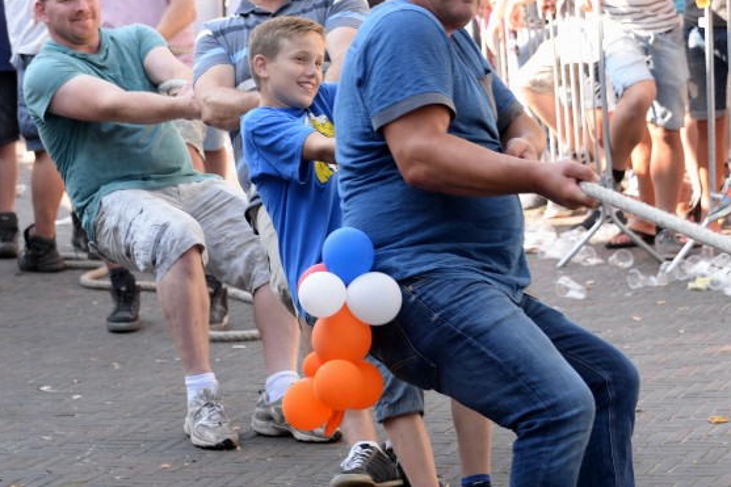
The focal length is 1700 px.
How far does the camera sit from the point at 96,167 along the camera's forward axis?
6622 mm

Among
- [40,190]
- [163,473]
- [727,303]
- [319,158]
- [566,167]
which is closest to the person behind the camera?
[566,167]

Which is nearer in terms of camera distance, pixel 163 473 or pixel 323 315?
pixel 323 315

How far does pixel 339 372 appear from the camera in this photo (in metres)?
4.24

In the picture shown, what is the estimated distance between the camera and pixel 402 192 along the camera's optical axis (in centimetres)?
419

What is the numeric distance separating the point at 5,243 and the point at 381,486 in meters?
5.18

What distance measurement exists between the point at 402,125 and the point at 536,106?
5.93 m

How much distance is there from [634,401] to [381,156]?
0.86 meters

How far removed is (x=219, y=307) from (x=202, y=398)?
189cm

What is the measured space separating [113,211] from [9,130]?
3.40 meters

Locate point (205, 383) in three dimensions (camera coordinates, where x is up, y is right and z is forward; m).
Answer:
(-0.50, -0.57, 6.10)

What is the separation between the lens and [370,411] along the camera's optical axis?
5.64 m

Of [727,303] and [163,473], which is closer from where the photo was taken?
[163,473]

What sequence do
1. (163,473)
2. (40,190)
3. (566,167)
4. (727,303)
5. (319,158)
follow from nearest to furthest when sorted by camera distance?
(566,167), (319,158), (163,473), (727,303), (40,190)

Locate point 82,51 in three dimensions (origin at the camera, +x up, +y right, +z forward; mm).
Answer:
(769, -1138, 6785)

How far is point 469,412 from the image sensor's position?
4907 mm

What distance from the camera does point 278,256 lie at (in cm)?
558

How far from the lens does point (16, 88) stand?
967 cm

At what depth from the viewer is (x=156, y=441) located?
20.2 feet

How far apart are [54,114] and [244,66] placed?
38.8 inches

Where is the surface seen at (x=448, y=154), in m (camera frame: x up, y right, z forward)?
(0.21, 0.19, 3.94)

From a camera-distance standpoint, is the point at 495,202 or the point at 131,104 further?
the point at 131,104

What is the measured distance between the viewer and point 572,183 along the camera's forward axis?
3804mm
